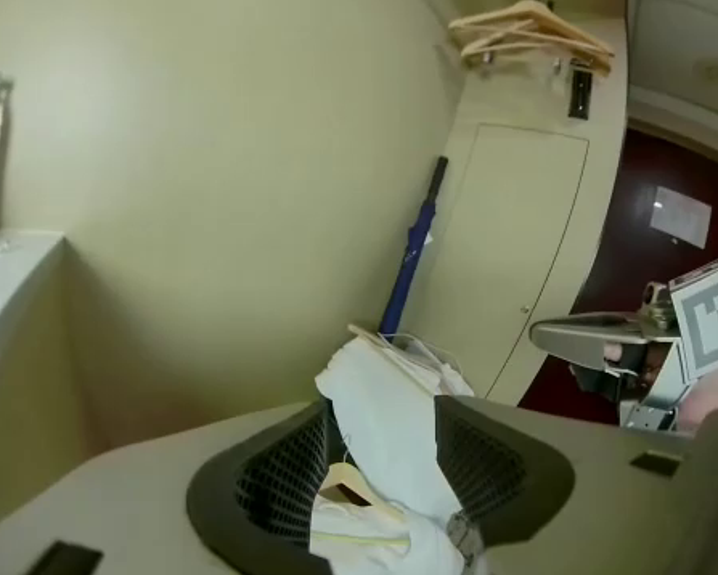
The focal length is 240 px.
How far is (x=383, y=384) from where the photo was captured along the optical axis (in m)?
0.532

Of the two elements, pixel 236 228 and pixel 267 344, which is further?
pixel 267 344

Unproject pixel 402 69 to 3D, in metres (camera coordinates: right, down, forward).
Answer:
(0.104, -0.570, 0.495)

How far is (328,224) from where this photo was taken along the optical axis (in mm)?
564

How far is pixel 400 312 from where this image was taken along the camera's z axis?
79.3cm

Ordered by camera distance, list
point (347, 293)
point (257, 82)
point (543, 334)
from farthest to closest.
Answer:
point (347, 293) → point (257, 82) → point (543, 334)

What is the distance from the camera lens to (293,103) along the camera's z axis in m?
0.386

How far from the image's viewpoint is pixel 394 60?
46.7 centimetres

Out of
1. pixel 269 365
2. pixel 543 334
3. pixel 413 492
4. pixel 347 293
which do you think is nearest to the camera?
pixel 543 334

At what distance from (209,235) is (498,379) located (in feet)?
2.770

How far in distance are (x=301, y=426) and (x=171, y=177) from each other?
43.1cm

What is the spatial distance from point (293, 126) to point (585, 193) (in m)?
0.752

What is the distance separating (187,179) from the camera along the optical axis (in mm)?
334

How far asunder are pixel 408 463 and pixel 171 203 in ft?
2.229

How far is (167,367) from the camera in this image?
0.429m

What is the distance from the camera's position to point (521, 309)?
62.1 centimetres

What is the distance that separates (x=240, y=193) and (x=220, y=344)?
1.059ft

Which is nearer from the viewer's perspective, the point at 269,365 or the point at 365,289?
the point at 269,365

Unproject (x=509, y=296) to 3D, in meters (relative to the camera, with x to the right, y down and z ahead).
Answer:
(0.446, 0.029, 0.642)

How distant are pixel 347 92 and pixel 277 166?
23.3 cm

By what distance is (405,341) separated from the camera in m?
0.867

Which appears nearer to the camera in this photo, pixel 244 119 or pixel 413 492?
pixel 244 119

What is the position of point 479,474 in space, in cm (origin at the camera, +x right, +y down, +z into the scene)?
(3.9, 6.3, 6.4)
